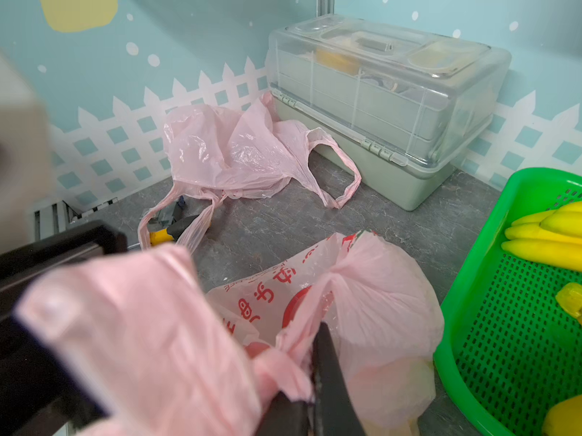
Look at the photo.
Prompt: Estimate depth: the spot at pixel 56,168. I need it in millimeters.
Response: 512

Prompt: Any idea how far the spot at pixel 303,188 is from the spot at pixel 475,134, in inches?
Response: 12.6

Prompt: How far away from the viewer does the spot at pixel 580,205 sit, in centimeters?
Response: 30.2

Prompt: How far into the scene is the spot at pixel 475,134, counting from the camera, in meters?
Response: 0.393

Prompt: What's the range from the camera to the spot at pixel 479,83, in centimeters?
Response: 31.8

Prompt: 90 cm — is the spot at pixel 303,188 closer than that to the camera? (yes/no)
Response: Yes

